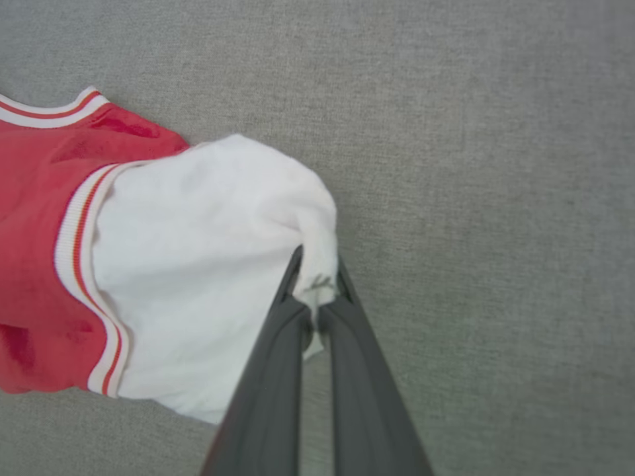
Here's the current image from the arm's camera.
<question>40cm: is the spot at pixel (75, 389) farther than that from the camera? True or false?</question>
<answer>False.</answer>
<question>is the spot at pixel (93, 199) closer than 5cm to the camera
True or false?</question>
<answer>False.</answer>
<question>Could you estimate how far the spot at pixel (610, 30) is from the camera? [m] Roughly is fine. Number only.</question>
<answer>0.15</answer>
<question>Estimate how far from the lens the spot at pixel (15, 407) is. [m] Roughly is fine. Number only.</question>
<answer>0.18</answer>
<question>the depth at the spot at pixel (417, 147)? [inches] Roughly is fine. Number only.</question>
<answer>6</answer>
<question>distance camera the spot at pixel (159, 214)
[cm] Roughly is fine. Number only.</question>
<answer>11</answer>
